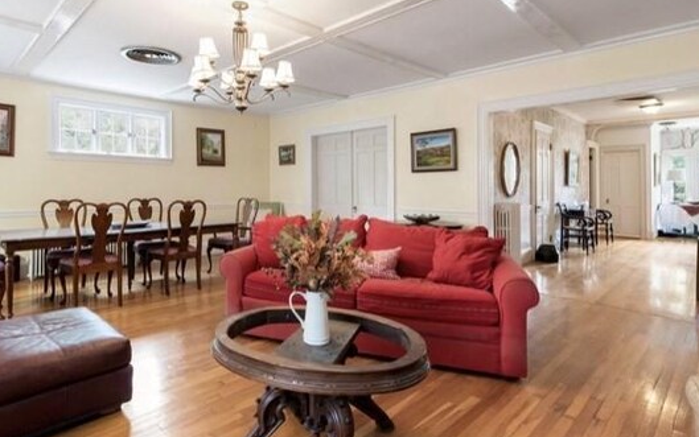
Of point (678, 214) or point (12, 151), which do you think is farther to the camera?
point (678, 214)

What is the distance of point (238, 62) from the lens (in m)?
3.66

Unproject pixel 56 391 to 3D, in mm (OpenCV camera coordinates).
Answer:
(-1364, 805, 2006)

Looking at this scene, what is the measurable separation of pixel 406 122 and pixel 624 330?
3.66 metres

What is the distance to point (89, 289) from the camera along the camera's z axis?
16.0 ft

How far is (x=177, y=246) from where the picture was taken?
512cm

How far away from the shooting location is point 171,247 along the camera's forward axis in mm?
5086

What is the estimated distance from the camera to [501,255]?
3.21 metres

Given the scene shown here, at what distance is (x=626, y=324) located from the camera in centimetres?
377

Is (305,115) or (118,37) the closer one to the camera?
(118,37)

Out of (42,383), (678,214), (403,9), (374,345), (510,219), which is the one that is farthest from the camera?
(678,214)

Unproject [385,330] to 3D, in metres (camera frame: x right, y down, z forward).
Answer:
(0.17, 0.55, 2.17)

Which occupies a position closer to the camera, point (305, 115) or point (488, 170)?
point (488, 170)

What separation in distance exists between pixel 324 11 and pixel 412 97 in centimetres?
269

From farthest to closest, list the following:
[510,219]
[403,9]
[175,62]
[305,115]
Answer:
[305,115]
[510,219]
[175,62]
[403,9]

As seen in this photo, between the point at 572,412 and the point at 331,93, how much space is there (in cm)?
522

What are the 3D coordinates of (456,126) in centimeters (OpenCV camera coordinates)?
(134, -116, 562)

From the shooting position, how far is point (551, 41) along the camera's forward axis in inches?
170

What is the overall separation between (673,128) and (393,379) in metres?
12.5

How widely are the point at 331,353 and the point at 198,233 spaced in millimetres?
3616

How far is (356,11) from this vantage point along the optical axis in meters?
3.59

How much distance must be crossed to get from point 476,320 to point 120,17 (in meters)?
3.56

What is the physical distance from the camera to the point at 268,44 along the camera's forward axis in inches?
171
